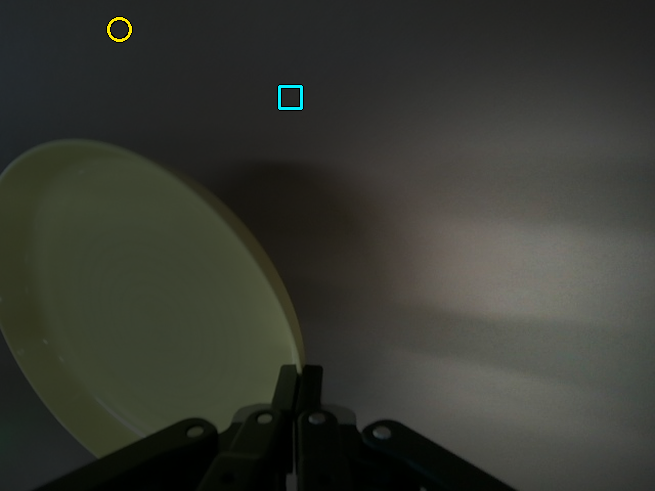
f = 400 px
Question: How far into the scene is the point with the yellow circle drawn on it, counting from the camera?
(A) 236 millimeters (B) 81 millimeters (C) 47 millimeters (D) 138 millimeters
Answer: (A)

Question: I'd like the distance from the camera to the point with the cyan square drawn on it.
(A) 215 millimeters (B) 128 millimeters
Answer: (A)

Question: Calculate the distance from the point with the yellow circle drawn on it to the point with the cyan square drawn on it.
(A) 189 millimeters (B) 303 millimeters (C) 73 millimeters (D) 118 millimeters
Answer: (D)

